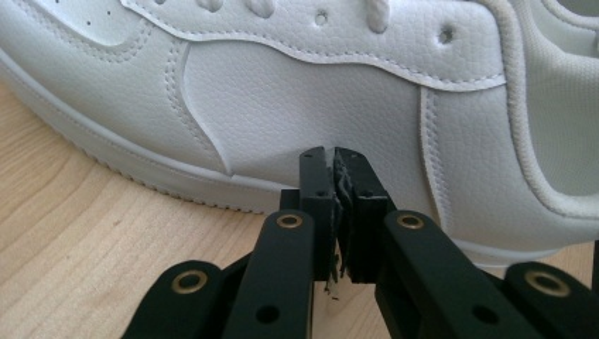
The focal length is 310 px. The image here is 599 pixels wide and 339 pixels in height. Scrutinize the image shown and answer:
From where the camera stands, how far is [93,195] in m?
0.126

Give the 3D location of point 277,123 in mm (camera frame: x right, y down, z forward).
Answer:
(-8, -16, 105)

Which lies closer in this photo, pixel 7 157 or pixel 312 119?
pixel 312 119

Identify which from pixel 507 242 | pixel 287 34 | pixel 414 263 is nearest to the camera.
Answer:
pixel 414 263

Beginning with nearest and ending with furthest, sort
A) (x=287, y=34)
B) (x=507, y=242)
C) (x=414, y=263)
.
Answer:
1. (x=414, y=263)
2. (x=287, y=34)
3. (x=507, y=242)

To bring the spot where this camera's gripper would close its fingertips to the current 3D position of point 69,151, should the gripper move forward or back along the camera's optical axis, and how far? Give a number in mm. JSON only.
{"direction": "forward", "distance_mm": 19}

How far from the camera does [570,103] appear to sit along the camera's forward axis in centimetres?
9.3

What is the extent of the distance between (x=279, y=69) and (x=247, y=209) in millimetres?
68

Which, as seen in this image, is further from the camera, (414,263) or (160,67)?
(160,67)

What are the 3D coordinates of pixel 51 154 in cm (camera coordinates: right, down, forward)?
(-10.5, -0.6, 12.9)

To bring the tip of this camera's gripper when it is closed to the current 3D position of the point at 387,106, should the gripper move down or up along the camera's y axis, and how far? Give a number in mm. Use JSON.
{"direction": "up", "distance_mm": 24}

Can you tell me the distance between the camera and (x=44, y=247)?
0.115 meters

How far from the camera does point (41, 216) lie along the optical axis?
11.9 cm

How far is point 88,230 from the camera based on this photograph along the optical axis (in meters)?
0.121

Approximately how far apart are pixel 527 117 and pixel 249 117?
96 millimetres

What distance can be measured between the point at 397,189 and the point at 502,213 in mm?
45

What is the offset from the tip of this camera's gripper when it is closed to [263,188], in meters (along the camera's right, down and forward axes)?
(-0.023, 0.005, 0.000)

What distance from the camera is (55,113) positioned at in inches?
4.76

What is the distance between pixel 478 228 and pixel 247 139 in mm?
88

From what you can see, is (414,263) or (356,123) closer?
(414,263)

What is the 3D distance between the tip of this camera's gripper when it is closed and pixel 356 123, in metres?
0.023

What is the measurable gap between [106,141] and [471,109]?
13.0cm

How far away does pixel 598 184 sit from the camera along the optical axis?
0.093 metres

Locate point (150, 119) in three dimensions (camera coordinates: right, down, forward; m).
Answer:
(-0.056, -0.019, 0.115)

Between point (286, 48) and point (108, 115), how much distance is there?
0.075m

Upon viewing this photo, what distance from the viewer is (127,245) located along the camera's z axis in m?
0.122

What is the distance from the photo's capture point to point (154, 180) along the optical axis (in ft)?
0.424
